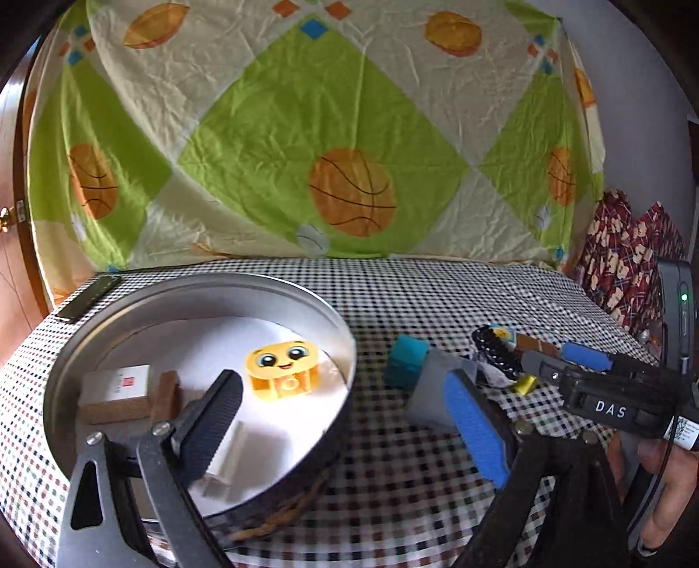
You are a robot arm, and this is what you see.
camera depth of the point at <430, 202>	0.459 metres
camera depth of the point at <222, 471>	0.132 metres
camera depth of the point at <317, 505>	0.136 metres
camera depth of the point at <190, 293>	0.276 metres
